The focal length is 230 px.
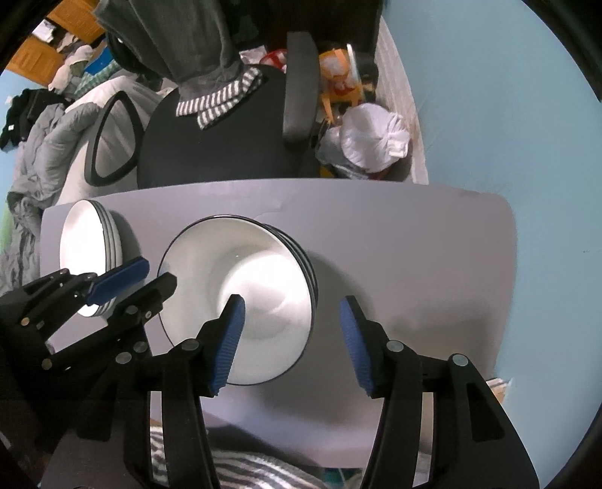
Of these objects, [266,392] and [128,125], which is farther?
[128,125]

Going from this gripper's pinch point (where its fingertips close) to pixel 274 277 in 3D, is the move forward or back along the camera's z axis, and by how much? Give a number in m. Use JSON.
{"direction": "forward", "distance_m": 0.045}

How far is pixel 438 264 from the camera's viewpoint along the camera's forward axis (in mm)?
189

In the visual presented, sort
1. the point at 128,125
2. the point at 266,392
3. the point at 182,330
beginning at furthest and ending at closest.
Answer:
the point at 128,125 > the point at 266,392 > the point at 182,330

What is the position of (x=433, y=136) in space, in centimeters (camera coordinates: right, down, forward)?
(28.9, -22.2, 37.7)

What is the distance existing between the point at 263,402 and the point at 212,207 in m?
0.22

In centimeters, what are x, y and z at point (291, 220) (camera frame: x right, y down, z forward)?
(-0.1, -2.2, 21.7)

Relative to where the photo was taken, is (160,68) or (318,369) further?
(160,68)

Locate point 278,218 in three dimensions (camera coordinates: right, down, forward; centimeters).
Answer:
(-1.2, -2.5, 21.9)

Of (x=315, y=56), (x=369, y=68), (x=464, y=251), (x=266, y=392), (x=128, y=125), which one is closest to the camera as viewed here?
(x=464, y=251)

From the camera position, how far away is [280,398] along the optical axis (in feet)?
0.71

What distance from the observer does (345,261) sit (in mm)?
206

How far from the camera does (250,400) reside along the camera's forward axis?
8.77 inches

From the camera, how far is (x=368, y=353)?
0.07 meters

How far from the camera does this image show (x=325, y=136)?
60.3 centimetres

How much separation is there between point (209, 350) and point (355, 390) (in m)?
0.19

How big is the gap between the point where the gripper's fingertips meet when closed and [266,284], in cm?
5.2

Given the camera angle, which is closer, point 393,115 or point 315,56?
point 315,56

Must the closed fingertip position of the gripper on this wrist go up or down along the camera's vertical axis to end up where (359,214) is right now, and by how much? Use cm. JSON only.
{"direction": "up", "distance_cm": 6.4}

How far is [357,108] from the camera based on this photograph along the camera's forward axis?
1.653 feet

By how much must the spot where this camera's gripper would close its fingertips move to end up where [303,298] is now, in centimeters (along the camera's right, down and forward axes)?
(0.7, 0.2, 3.6)

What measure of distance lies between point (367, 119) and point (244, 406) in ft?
2.03

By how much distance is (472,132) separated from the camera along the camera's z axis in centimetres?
23.7

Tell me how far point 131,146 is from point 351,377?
1147 mm

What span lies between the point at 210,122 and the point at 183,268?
445 mm

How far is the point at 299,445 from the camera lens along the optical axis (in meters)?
0.21

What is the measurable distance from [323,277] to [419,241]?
0.316ft
